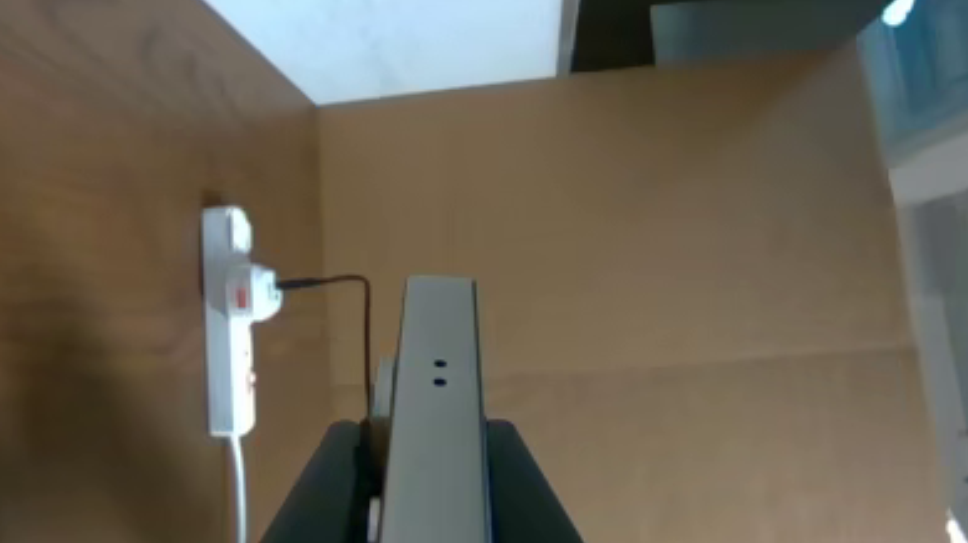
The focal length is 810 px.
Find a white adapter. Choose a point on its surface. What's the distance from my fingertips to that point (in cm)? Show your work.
Where the fingertips would meet: pixel (418, 464), depth ≈ 9.5 cm
White adapter: pixel (239, 281), depth ≈ 70.9 cm
Ahead = object depth − fingertip depth = 70.9 − 9.5 = 61.4 cm
Right of the fingertips ≈ -16.3 cm
Down from the fingertips ≈ 5.6 cm
Distance = √(ahead² + right² + down²) = √(61.4² + (-16.3)² + 5.6²) = 63.8 cm
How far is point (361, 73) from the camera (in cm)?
108.8
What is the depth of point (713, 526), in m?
1.008
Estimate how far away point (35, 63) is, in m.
0.508
